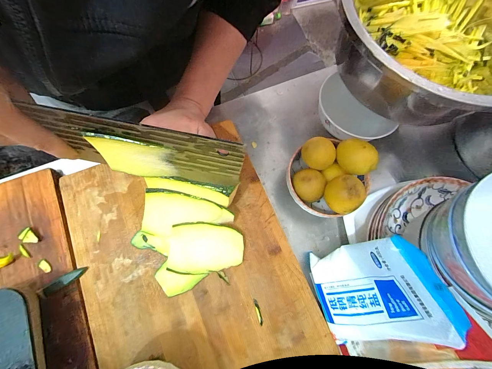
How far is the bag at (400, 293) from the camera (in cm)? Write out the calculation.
Edges: (318, 300), (464, 311)
Real size ≈ 17.0 cm
Size in pixels = sqrt((464 - 318)^2 + (311 - 300)^2) = 146 px
Focal length ≈ 220 px
Depth = focal length * real size / size in pixels = 220 * 17.0 / 146 = 25.6 cm
